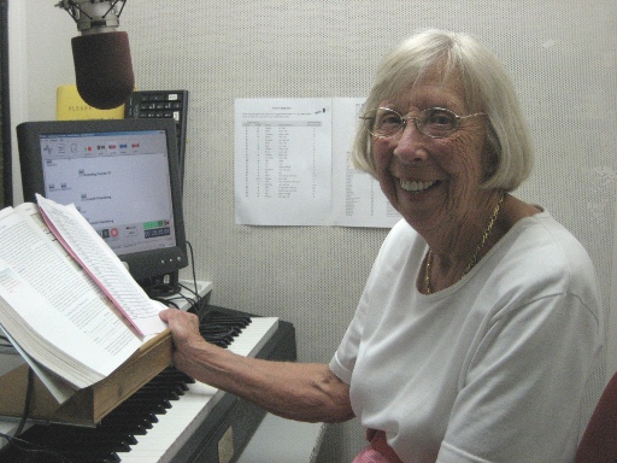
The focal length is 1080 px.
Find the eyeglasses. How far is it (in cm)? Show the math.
Location: (422, 122)
Endpoints: (364, 122), (485, 115)
Span in pixels = sqrt((485 - 364)^2 + (122 - 115)^2) = 121 px
Actual span ≈ 15.9 cm
Distance = focal length * actual span / span in pixels = 1080 * 15.9 / 121 = 141.9 cm
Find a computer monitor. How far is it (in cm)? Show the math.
Location: (113, 186)
Endpoints: (25, 122), (187, 259)
Span in pixels = sqrt((187 - 25)^2 + (259 - 122)^2) = 212 px
Actual span ≈ 36.2 cm
Distance = focal length * actual span / span in pixels = 1080 * 36.2 / 212 = 184.4 cm
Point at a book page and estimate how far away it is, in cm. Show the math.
Location: (103, 265)
Endpoints: (37, 194), (159, 332)
Span in pixels = sqrt((159 - 37)^2 + (332 - 194)^2) = 184 px
Actual span ≈ 25.6 cm
Distance = focal length * actual span / span in pixels = 1080 * 25.6 / 184 = 150.3 cm
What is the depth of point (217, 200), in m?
2.09
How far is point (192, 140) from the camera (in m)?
2.08
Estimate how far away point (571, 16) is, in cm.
192.8
